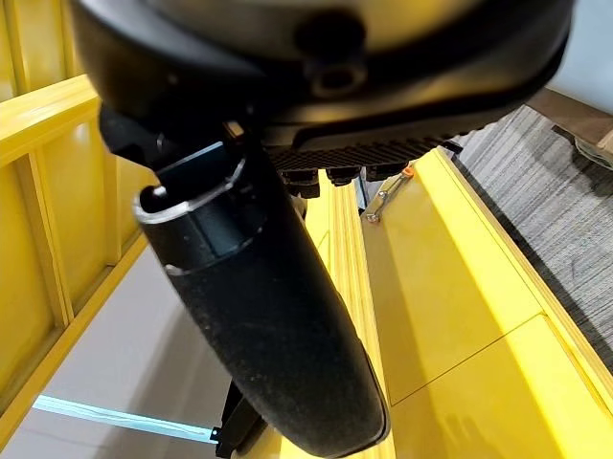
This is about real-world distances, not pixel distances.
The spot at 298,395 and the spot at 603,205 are 33.8 inches apart.
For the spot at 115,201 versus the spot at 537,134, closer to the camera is the spot at 115,201.
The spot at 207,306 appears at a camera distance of 2.6 inches.
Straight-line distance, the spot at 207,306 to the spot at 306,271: 1.0 inches.
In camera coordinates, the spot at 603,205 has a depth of 24.4 inches.
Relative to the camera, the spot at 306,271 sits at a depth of 2.8 inches.
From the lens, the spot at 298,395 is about 3.2 inches away.
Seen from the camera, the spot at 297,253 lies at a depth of 2.7 inches.
